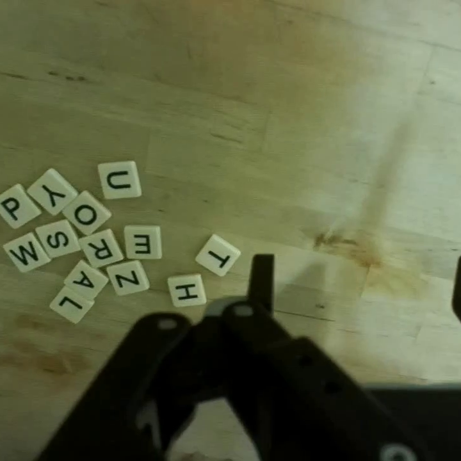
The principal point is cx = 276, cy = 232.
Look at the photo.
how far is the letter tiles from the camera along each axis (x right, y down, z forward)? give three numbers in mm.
(-95, 8, 253)
